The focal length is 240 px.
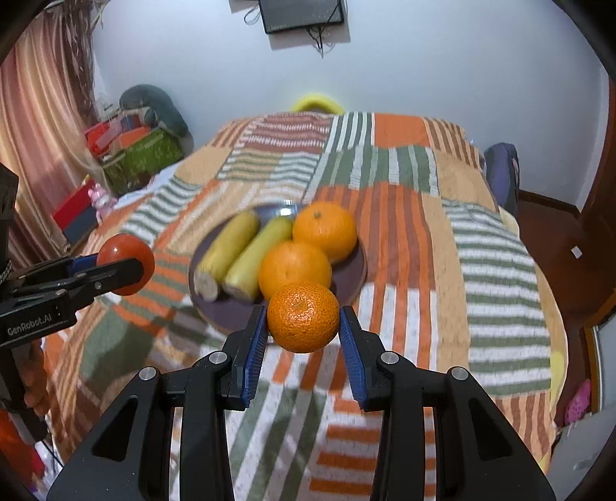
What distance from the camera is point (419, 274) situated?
22.3 centimetres

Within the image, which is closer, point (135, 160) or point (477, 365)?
point (477, 365)

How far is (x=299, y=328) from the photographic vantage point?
0.341 feet

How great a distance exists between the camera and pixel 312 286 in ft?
0.380

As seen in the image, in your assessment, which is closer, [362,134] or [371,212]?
[371,212]

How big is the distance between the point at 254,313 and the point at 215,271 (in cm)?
12.3

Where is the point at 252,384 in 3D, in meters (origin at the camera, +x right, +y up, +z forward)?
(-0.017, -0.045, 0.073)

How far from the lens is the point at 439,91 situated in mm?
847

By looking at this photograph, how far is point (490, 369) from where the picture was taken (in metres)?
0.145

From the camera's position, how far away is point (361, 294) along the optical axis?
215 mm

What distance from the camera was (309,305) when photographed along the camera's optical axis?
0.107 metres

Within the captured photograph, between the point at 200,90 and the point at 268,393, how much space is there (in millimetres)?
1595

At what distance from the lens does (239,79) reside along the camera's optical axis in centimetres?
105.2

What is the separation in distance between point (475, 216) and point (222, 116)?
1.469 meters

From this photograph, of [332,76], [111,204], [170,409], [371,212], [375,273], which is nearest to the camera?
[170,409]

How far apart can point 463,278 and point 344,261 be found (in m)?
0.133

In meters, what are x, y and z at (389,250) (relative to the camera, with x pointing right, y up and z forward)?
(0.098, 0.005, 0.252)
